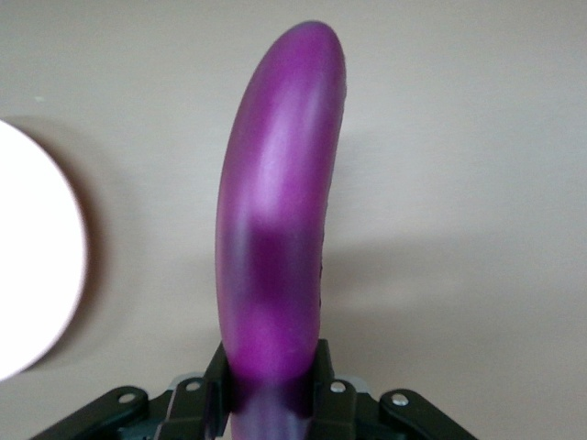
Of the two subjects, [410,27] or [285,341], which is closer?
[285,341]

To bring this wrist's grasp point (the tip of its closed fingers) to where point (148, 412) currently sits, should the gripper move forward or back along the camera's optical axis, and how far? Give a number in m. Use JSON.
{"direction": "back", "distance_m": 0.055}

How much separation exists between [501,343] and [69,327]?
1.046ft

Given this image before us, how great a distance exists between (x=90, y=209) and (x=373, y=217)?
209mm

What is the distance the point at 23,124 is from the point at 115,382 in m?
0.21

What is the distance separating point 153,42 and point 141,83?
0.102 feet

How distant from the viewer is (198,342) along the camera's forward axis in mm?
262

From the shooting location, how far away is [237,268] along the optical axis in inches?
4.36

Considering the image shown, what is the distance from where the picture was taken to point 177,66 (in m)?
0.26

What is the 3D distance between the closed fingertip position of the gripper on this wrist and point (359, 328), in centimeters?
10.8

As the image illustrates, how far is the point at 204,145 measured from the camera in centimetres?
25.8

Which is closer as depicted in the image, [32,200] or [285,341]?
[285,341]

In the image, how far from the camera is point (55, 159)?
263 millimetres

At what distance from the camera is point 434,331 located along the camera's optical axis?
0.25m

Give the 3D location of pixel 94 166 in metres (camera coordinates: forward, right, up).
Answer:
(0.262, -0.150, 0.043)

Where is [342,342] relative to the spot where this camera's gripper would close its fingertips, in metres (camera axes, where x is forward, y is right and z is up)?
(0.093, 0.044, -0.024)

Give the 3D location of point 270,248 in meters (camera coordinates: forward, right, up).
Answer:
(0.108, -0.008, -0.008)

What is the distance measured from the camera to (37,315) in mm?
258

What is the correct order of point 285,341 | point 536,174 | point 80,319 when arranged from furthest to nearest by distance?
point 80,319, point 536,174, point 285,341

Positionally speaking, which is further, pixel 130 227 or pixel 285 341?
pixel 130 227

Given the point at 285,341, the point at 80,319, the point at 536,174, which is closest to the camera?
the point at 285,341

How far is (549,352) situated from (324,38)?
10.55 inches

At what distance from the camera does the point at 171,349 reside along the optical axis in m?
0.26

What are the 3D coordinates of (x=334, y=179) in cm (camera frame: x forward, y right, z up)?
(25.3, 2.7, 3.2)

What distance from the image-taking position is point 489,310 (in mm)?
251

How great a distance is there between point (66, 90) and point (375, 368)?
30.6 cm

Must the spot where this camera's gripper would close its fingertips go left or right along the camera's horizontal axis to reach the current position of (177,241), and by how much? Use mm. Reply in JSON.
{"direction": "left", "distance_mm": 77}
